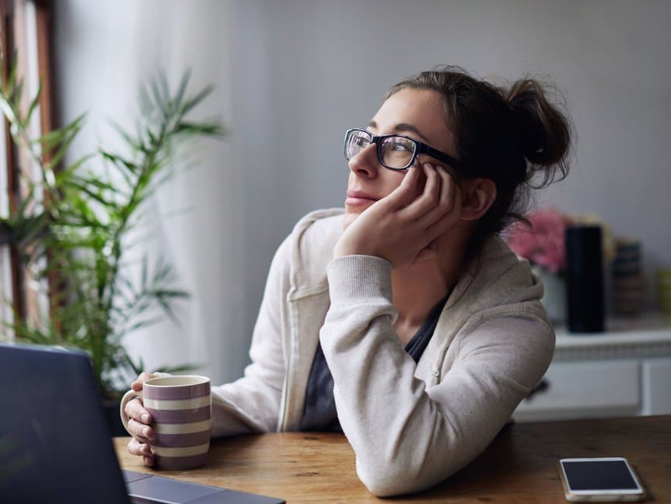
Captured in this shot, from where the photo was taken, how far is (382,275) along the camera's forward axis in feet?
3.85

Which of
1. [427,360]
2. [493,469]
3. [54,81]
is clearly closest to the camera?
[493,469]

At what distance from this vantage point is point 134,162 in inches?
103

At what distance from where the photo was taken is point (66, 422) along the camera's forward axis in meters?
0.77

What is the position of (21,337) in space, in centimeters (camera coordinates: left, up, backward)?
(89, -24, -236)

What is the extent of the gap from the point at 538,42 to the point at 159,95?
1.49 meters

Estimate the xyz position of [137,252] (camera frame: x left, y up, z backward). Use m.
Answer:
(0.65, 0.00, -2.75)

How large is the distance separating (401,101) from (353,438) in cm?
58

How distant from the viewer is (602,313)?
2.88 meters

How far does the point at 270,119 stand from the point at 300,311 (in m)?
1.86

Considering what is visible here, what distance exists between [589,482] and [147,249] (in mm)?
2011

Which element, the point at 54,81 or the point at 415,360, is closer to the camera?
the point at 415,360

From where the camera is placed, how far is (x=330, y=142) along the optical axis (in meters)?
3.20

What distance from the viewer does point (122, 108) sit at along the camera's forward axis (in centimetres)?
273

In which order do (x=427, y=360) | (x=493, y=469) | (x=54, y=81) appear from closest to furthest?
(x=493, y=469)
(x=427, y=360)
(x=54, y=81)

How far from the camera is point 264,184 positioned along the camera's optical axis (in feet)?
10.4

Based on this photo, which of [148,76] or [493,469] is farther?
[148,76]

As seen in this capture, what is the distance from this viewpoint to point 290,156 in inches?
126

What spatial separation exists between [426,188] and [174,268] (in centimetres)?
169

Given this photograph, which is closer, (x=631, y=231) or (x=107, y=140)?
(x=107, y=140)

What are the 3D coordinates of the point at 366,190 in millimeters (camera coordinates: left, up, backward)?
(-49, 98, -1342)

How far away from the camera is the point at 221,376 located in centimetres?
299

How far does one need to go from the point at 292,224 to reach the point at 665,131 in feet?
4.91
